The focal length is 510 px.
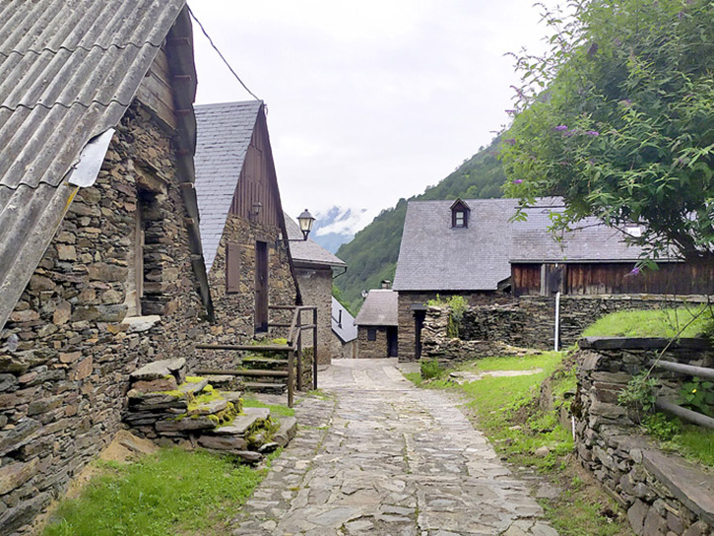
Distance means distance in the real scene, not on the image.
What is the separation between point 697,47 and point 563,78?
1.14m

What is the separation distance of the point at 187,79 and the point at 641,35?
228 inches

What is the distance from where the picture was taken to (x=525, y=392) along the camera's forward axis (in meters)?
9.17

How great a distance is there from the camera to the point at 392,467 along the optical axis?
6061 millimetres

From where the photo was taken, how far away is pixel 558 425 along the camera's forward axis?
263 inches

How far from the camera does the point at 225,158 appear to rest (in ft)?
42.8

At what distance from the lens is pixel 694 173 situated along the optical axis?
12.9 ft

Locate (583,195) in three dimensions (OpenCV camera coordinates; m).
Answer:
(2.20, -0.70, 4.91)

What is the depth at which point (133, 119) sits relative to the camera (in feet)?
21.0

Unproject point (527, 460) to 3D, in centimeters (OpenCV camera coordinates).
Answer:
(205, 232, 611)

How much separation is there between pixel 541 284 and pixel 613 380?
15.8 m

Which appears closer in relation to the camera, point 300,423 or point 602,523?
point 602,523

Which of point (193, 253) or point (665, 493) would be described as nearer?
point (665, 493)

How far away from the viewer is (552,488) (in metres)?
5.21

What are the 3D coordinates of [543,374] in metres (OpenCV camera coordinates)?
(3.79, 2.17, 10.32)

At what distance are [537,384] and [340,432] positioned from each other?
11.9ft

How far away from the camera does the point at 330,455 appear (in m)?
6.54

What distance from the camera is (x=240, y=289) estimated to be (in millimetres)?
12139

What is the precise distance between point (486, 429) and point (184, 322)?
16.4 ft

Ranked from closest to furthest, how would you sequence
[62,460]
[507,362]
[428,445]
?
[62,460], [428,445], [507,362]

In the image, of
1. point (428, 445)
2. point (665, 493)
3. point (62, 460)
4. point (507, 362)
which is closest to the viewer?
point (665, 493)

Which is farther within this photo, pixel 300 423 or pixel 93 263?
pixel 300 423

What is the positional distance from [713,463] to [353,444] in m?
4.46
